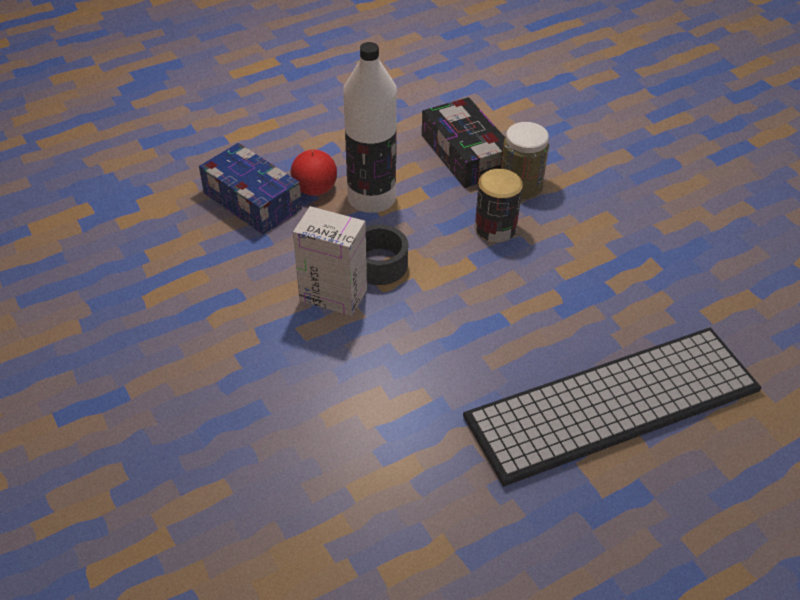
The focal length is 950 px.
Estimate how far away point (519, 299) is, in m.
1.562
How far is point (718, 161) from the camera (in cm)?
181.0
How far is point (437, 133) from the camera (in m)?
1.780
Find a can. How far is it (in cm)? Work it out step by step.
Location: (498, 205)
Edges: (495, 241), (501, 169)
Apparent span = sqrt((501 - 495)^2 + (241 - 169)^2) = 72 px
Real span ≈ 12.5 cm
Distance from the camera = focal length * real span / apparent span = 950 * 12.5 / 72 = 164.9 cm
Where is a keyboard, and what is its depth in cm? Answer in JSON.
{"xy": [608, 405], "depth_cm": 139.6}
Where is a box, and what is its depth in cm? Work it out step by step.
Location: (463, 139)
Edges: (439, 157), (487, 118)
Apparent span = sqrt((487 - 439)^2 + (157 - 118)^2) = 62 px
Real span ≈ 11.7 cm
Distance from the camera = focal length * real span / apparent span = 950 * 11.7 / 62 = 179.3 cm
